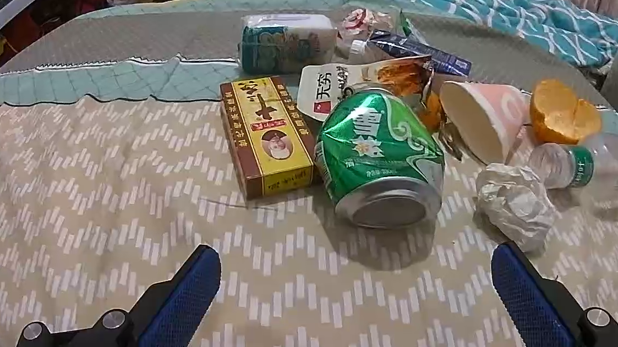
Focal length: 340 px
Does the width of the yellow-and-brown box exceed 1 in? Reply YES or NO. YES
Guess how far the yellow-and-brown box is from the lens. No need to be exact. I'd estimate 10 in.
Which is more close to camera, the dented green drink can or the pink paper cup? Going with the dented green drink can.
